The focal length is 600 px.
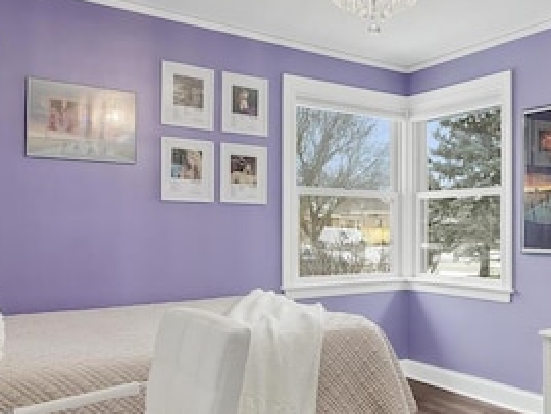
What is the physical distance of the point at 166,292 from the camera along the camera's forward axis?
3911 mm

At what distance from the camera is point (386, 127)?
4834mm

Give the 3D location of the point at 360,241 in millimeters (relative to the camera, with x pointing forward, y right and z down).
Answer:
(4686, 689, 277)

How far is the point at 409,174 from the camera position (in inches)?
188

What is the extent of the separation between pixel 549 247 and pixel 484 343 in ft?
2.89

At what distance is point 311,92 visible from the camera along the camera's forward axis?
174 inches

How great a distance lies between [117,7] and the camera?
150 inches

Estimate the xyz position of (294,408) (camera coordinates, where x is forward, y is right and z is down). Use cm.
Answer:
(241, 9, 81)

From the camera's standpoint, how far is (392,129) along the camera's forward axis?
191 inches

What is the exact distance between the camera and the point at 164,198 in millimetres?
3919

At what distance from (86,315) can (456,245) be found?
258 cm

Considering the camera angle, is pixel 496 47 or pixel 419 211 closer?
pixel 496 47

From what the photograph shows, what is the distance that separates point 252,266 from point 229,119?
0.99 metres

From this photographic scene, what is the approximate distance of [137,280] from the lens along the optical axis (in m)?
3.83

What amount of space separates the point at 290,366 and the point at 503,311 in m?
2.05

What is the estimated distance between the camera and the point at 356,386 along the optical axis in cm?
260

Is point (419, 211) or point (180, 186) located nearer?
point (180, 186)

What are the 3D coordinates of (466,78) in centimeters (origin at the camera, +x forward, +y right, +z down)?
(425, 141, -95)

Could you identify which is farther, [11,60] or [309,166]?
[309,166]

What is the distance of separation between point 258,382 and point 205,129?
204 cm

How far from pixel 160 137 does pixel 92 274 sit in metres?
0.90
